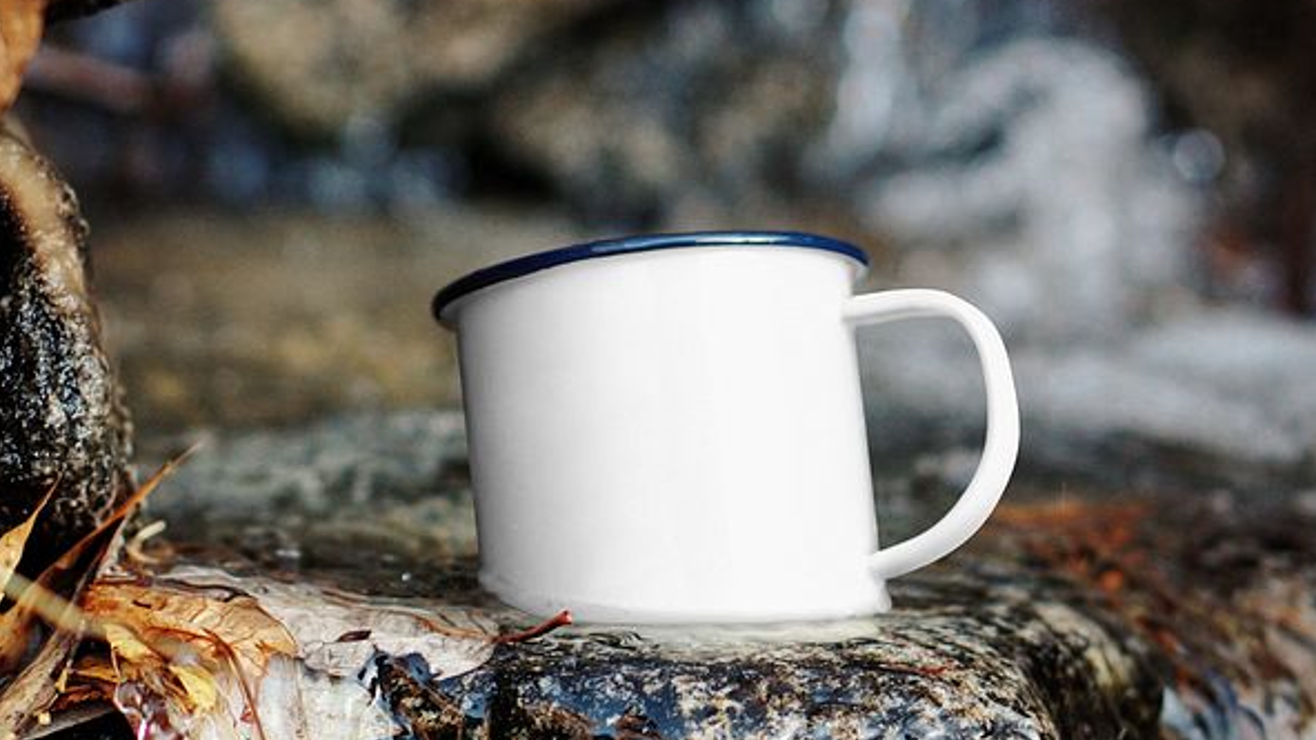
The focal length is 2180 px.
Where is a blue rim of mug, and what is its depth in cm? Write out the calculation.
Location: (639, 247)
Edges: (434, 296), (856, 247)
Size in the image = sqrt((856 - 434)**2 + (296 - 247)**2) = 425 px
Real size ~ 8.8 cm
Distance = focal length * real size / size in the image = 2180 * 8.8 / 425 = 45.1 cm
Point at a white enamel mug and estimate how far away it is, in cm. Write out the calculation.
Location: (692, 427)
Edges: (465, 405), (1012, 458)
Size in the image = sqrt((1012 - 465)**2 + (458 - 405)**2) = 550 px
Real size ~ 11.5 cm
Distance = focal length * real size / size in the image = 2180 * 11.5 / 550 = 45.6 cm
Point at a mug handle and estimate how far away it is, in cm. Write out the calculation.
Location: (992, 443)
Edges: (945, 292), (959, 543)
Size in the image = sqrt((959 - 945)**2 + (543 - 292)**2) = 251 px
Real size ~ 5.4 cm
Distance = focal length * real size / size in the image = 2180 * 5.4 / 251 = 46.9 cm
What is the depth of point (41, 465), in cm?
45.2
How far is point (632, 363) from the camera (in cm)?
45.1
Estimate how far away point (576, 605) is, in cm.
46.0
